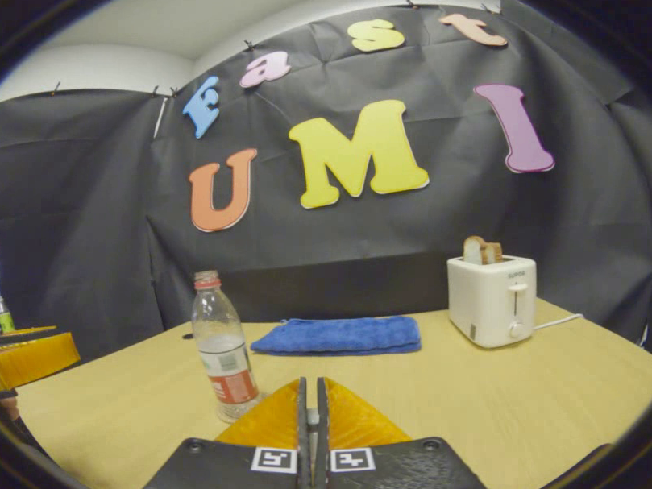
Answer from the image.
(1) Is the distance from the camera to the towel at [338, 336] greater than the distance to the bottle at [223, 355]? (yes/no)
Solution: Yes
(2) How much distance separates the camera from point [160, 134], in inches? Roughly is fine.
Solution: 37 inches
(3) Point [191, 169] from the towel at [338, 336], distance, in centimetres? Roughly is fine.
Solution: 90 centimetres
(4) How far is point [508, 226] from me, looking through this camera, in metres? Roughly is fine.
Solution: 0.58 metres
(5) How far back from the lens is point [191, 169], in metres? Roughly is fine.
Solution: 0.94 metres
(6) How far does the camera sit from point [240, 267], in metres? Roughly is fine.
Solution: 0.86 metres
